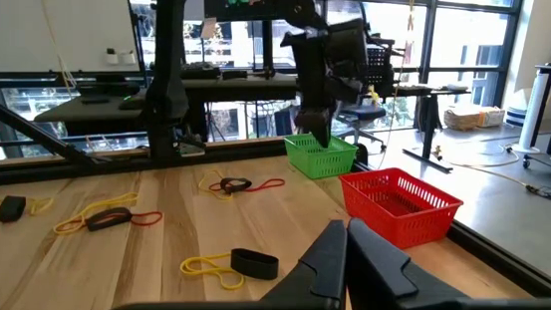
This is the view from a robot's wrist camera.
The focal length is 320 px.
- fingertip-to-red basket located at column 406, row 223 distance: 29.4 cm.
